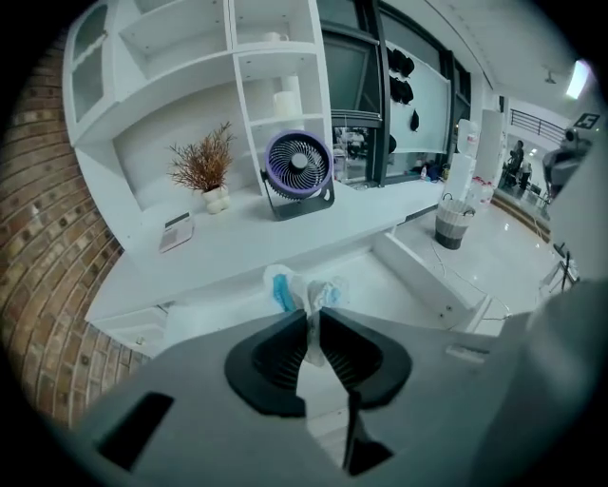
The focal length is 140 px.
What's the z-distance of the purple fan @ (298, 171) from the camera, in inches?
Approx. 11.5 inches.
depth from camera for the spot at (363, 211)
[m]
Approx. 0.346 meters.
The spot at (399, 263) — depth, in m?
Approx. 0.311 meters.
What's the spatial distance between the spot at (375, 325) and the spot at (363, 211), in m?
Approx. 0.319 meters.
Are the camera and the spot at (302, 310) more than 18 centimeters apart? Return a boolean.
False
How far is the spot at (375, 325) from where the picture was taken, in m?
Approx. 0.070 meters.
